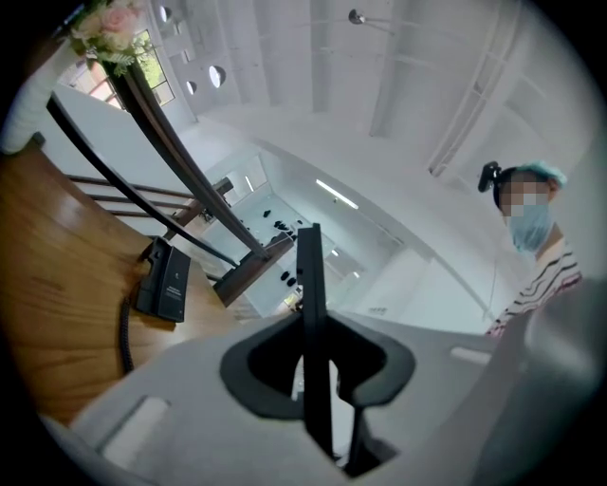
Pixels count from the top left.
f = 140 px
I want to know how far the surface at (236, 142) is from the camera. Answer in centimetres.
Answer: Somewhere near 291.0 centimetres.
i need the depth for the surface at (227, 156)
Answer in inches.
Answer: 109.3 inches, roughly.
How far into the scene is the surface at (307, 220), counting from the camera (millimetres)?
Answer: Depth: 4069 millimetres.
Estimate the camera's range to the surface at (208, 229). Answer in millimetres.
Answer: 3590 millimetres.
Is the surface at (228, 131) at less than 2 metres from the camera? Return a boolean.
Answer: False
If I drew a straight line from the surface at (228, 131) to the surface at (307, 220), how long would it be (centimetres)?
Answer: Approximately 346.4 centimetres.
